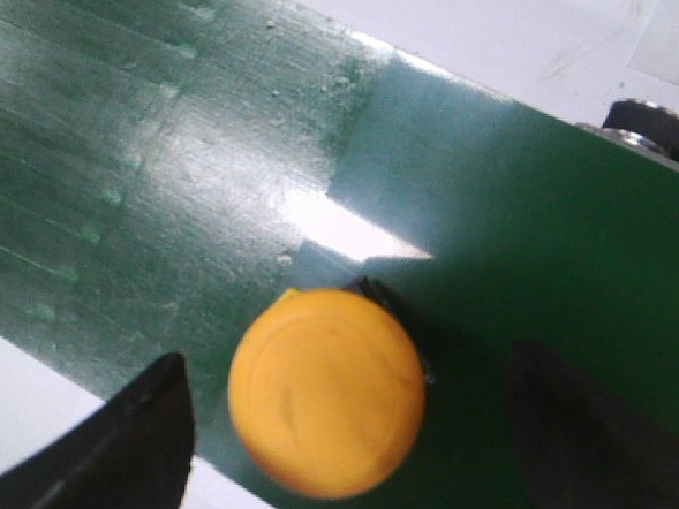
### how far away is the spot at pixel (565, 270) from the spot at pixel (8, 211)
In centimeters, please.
~19.2cm

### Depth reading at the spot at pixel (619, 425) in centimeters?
~8.2cm

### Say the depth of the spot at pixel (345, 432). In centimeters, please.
~11.4cm

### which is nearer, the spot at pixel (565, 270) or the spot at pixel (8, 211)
the spot at pixel (565, 270)

